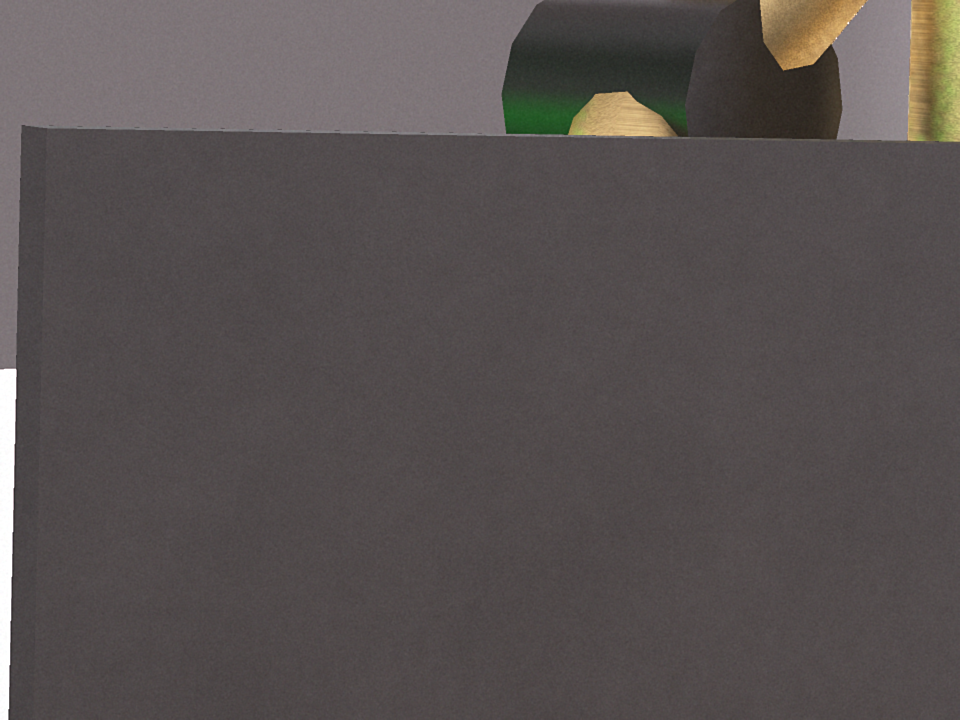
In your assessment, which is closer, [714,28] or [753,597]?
[753,597]

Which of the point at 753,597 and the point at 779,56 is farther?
the point at 779,56

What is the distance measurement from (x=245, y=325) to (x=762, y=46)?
19.65 inches

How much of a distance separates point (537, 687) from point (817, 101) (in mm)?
480

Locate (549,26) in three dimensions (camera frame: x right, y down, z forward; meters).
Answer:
(0.032, -0.151, 1.507)

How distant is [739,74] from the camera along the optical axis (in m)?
1.455

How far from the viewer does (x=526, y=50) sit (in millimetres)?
1508

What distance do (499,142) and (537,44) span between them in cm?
44.9

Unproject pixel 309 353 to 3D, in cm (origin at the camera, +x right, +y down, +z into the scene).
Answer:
(-5.3, -0.2, 103.5)

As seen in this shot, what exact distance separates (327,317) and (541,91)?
477 millimetres

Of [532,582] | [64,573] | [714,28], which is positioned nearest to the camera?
[64,573]

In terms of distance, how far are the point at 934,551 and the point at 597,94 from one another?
37.2 cm

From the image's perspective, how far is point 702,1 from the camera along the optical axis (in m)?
1.461

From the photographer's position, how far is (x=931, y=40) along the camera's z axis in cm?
146.5

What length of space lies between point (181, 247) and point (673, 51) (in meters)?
0.478

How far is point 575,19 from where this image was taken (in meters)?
1.499

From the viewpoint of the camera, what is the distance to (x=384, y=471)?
105.3 centimetres

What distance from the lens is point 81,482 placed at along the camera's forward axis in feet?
3.287

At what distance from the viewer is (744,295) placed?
111.5 centimetres

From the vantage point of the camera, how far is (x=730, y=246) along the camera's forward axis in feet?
3.641

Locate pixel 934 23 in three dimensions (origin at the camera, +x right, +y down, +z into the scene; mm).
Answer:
(200, -148, 1463)

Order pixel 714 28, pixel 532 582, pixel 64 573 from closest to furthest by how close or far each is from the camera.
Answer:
pixel 64 573 < pixel 532 582 < pixel 714 28
